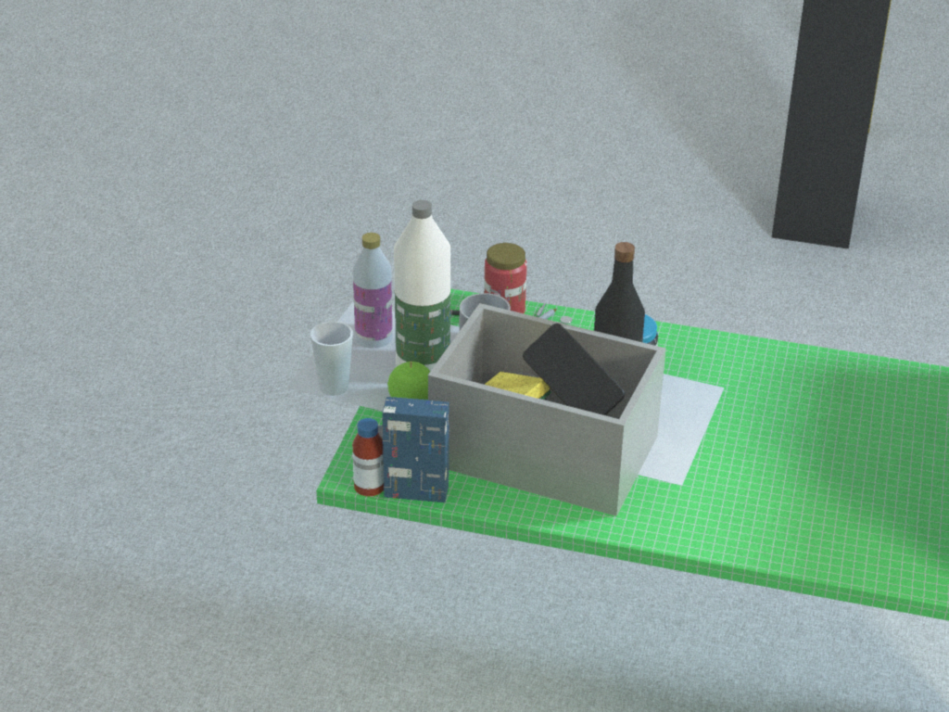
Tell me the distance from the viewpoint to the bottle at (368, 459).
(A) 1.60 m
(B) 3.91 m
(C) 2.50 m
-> (C)
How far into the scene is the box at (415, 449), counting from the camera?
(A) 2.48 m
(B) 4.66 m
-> (A)
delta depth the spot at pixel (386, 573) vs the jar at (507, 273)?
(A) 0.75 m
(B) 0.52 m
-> (A)
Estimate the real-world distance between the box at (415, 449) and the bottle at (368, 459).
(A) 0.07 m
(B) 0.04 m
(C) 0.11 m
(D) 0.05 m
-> (A)
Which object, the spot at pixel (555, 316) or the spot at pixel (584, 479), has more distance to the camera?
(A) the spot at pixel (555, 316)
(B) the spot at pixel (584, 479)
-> (A)
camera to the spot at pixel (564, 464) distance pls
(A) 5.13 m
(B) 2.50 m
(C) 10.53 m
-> (B)
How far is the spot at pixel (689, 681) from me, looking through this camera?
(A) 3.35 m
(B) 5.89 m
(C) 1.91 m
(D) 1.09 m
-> (A)
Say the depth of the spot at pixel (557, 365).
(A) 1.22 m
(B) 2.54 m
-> (B)
